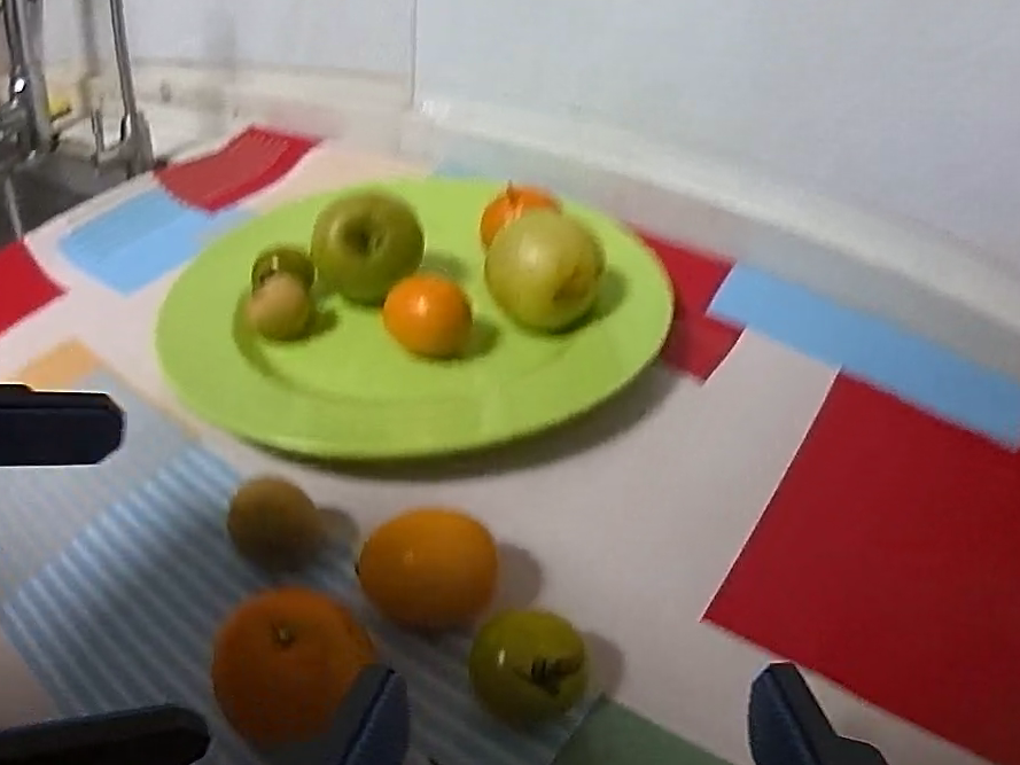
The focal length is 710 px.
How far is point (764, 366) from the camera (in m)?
0.293
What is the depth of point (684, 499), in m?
0.235
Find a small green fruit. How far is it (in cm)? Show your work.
Location: (530, 663)
Edges: (467, 667), (588, 667)
Size in the image = 588 − 467 = 121 px
True size ≈ 2.9 cm
Distance = focal length × true size / size in the image = 710 × 2.9 / 121 = 17.0 cm
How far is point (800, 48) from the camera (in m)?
0.264
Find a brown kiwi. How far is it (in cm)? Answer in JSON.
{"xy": [272, 517], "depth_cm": 18.4}
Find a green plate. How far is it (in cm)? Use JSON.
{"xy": [601, 374], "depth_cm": 24.7}
